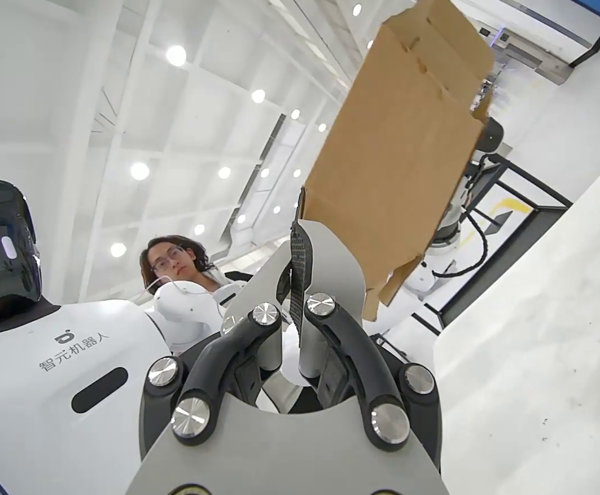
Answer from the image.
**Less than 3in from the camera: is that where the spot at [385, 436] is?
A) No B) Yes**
B) Yes

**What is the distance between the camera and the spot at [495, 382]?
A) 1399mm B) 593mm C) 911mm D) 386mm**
D) 386mm

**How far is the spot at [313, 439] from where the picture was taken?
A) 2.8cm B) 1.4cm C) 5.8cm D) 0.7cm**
C) 5.8cm

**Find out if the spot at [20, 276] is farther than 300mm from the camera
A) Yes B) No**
A) Yes

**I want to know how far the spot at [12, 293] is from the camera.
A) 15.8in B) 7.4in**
A) 15.8in

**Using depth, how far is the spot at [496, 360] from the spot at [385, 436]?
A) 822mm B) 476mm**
B) 476mm

